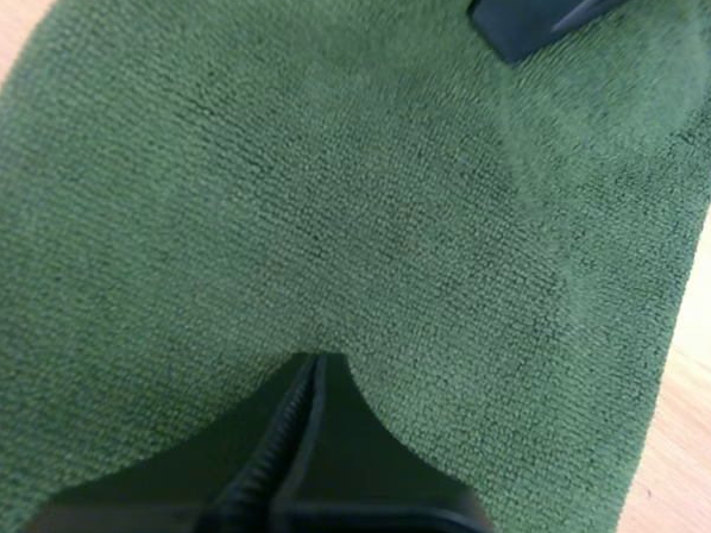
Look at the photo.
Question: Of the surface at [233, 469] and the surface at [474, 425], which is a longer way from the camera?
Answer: The surface at [474, 425].

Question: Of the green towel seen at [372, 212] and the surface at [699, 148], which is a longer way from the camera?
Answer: The surface at [699, 148].

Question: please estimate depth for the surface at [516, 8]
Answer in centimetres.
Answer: 12.3 centimetres.

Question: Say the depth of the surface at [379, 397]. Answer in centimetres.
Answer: 11.4 centimetres.

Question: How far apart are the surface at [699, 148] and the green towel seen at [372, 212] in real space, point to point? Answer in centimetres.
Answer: 11.7 centimetres.

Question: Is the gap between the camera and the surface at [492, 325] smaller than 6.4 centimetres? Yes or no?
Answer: No.

